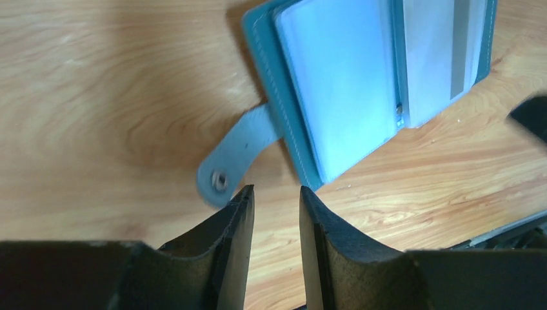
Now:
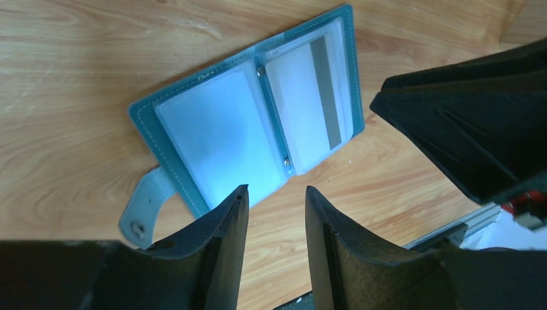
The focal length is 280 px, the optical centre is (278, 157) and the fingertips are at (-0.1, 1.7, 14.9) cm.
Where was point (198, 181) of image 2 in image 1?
[310, 124]
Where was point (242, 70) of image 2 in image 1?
out of view
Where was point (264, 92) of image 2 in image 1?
[393, 9]
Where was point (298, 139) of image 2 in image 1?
[420, 80]
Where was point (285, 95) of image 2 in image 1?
[417, 15]
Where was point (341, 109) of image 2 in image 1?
[471, 45]
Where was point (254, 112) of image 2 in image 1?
[377, 38]
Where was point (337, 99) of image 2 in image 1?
[469, 31]
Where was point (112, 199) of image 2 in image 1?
[207, 137]
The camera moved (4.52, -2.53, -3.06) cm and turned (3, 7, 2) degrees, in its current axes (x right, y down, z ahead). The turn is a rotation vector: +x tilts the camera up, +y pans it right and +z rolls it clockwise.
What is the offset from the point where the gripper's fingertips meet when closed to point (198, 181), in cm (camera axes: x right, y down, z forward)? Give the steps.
Match in image 1: (310, 124)
Lens distortion: small
Corrected for the turn = (310, 124) rotated by (-3, -7, -2) degrees = (275, 138)
Disparity in x = 275 - 198 = 77 px
Pixels from centre = 275 - 278 = -3 px
Depth = (focal length * move right - pixels from centre * move ahead) / disparity = (280 * 4.52 - (-3) * (-3.06)) / 77 = (1265.6 - 9.18) / 77 = 1256.42 / 77 = 16.3 cm
Right of the camera = (x - centre x) * depth / focal length = (198 - 278) * 16.3 / 280 = -4.7 cm
Down from the camera = (y - centre y) * depth / focal length = (181 - 157) * 16.3 / 280 = 1.4 cm
Offset = (right, down, depth) - fingertips = (-4.7, 1.4, 16.3) - (-0.1, 1.7, 14.9) = (-4.6, -0.3, 1.4) cm
Between the fingers? maybe
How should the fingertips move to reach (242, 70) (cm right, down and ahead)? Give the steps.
Match in image 1: out of view, so can't triangulate
Depth ≈ 16.2 cm
Right of the camera = (x - centre x) * depth / focal length = (242 - 278) * 16.2 / 280 = -2.1 cm
Down from the camera = (y - centre y) * depth / focal length = (70 - 157) * 16.2 / 280 = -5.0 cm
Offset = (right, down, depth) - fingertips = (-2.1, -5.0, 16.2) - (-0.1, 1.7, 14.9) = (-2.0, -6.7, 1.3) cm
Between the fingers? no
